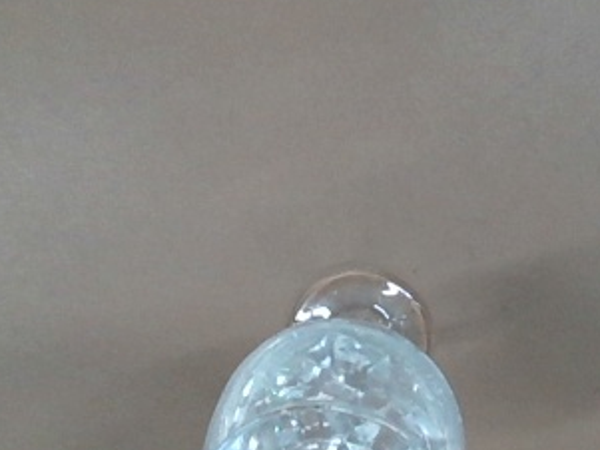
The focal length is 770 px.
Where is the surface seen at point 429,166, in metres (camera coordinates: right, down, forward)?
(0.062, -0.028, 0.366)

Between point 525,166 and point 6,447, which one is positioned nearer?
point 525,166

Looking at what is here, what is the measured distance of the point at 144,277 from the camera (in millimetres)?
389

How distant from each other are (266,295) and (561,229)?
0.146 metres

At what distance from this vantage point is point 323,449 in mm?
177

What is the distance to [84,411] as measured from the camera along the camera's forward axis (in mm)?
400

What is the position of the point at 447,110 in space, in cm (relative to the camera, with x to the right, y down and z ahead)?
(7.0, -5.4, 36.2)

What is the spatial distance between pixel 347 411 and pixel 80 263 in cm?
24.7

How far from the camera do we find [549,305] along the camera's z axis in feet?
1.194

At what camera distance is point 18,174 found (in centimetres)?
39.3

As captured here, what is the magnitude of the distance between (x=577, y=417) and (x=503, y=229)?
10.0cm

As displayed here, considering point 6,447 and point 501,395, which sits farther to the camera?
point 6,447

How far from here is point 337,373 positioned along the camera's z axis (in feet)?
0.608

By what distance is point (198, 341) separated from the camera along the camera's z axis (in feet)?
1.275

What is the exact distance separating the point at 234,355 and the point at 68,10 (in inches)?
7.31

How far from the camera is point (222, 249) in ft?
1.256

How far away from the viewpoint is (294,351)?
0.189m

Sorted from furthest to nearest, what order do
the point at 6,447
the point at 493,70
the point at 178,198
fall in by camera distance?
the point at 6,447
the point at 178,198
the point at 493,70

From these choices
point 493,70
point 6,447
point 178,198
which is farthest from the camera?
point 6,447

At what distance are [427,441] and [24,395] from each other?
0.284 metres

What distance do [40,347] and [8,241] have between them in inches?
2.21

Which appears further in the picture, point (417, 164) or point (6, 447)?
point (6, 447)

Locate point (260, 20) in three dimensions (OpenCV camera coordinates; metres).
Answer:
(-0.018, -0.096, 0.370)
